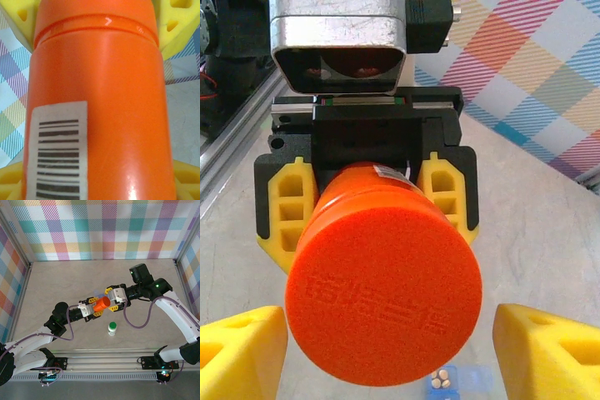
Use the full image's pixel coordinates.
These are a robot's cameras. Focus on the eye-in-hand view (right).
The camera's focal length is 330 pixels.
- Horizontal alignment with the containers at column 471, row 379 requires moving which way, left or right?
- Right
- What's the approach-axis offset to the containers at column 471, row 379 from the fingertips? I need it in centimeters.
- About 21.2 centimetres
